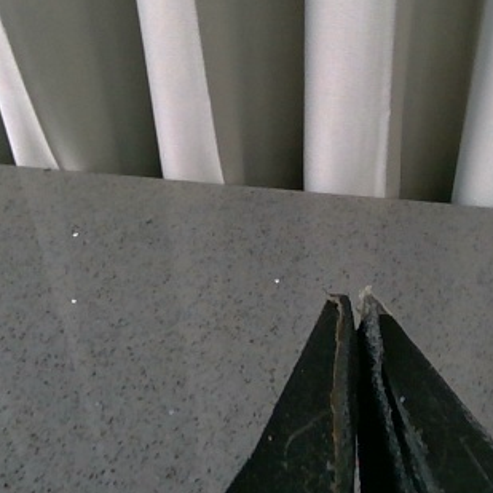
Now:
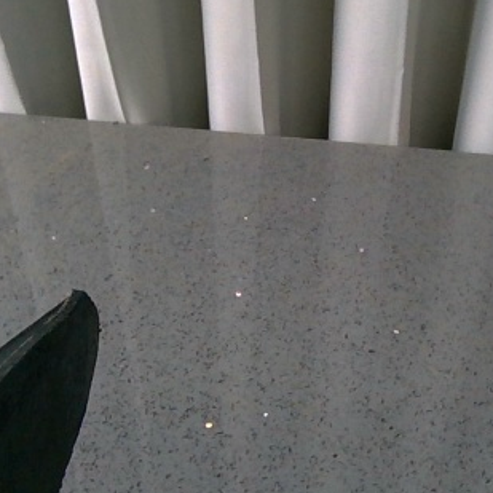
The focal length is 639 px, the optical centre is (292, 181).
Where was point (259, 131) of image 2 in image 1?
[217, 180]
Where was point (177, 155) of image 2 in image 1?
[115, 215]
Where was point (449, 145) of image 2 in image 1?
[447, 196]
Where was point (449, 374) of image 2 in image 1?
out of view
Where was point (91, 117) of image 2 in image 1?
[20, 162]
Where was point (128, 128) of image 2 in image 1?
[61, 177]
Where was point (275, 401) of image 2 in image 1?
out of view
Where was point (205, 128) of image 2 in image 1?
[155, 175]
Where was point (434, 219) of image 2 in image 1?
[427, 309]
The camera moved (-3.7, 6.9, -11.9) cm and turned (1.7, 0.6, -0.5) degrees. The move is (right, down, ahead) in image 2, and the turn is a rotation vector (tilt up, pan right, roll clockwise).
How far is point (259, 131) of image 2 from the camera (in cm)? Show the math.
In image 1: (217, 180)
Lens distortion: small
Without the rotation = (217, 180) rotated by (-1.7, -0.6, 0.5) degrees = (210, 198)
Shift in y = 198 - 131 = 67 px
Pixels from centre = 198 - 181 = 17 px
Depth = (focal length * move down - pixels from centre * move ahead) / shift = (639 * 6.9 - 17 * (-11.9)) / 67 = (4409.1 - (-202.3)) / 67 = 4611.4 / 67 = 68.8 cm
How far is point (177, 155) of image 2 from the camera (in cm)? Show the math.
In image 1: (115, 215)
Lens distortion: small
Without the rotation = (115, 215) rotated by (-1.7, -0.6, 0.5) degrees = (107, 233)
Shift in y = 233 - 155 = 78 px
Pixels from centre = 233 - 181 = 52 px
Depth = (focal length * move down - pixels from centre * move ahead) / shift = (639 * 6.9 - 52 * (-11.9)) / 78 = (4409.1 - (-618.8)) / 78 = 5027.9 / 78 = 64.5 cm
